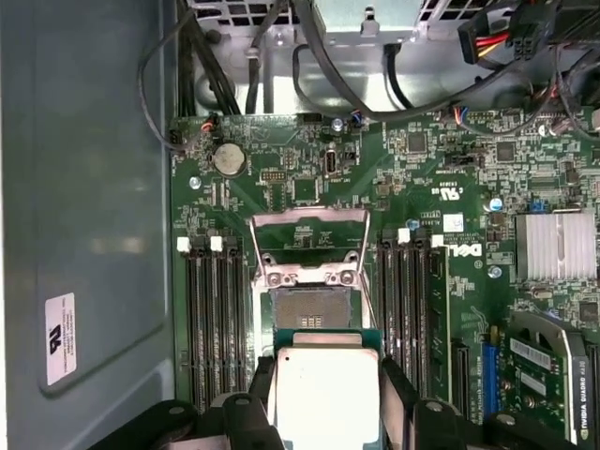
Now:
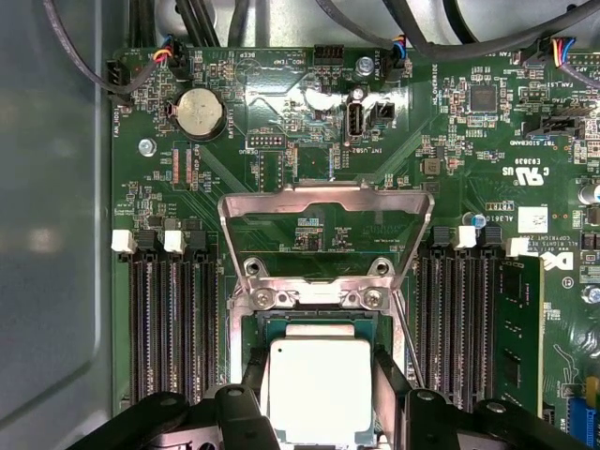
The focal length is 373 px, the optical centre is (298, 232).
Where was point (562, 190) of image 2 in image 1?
[472, 202]
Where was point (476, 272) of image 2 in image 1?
[414, 258]
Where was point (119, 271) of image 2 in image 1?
[179, 264]
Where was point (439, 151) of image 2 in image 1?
[388, 179]
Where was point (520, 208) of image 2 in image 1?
[444, 215]
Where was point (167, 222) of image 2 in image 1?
[209, 231]
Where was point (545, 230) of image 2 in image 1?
[461, 229]
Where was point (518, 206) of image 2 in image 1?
[443, 214]
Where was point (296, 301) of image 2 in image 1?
[296, 281]
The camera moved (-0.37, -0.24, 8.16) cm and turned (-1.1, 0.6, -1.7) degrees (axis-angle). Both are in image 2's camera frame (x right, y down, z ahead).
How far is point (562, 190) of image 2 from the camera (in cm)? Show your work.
Same point in image 1: (472, 202)
Lens distortion: small
Corrected for the turn = (472, 202) rotated by (1.1, -0.6, 1.7) degrees = (468, 200)
Parallax in x = 468 - 562 = -94 px
Pixels from centre = 468 - 298 = 170 px
Depth = (focal length * move right - pixels from centre * move ahead) / parallax = (373 * (-0.37) - 170 * 8.16) / (-94) = (-138.01 - 1387.2) / (-94) = -1525.21 / (-94) = 16.2 cm
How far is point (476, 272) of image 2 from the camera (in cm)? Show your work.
Same point in image 1: (414, 258)
Lens distortion: small
Corrected for the turn = (414, 258) rotated by (1.1, -0.6, 1.7) degrees = (409, 254)
Parallax in x = 409 - 476 = -67 px
Pixels from centre = 409 - 298 = 111 px
Depth = (focal length * move right - pixels from centre * move ahead) / parallax = (373 * (-0.37) - 111 * 8.16) / (-67) = (-138.01 - 905.76) / (-67) = -1043.77 / (-67) = 15.6 cm
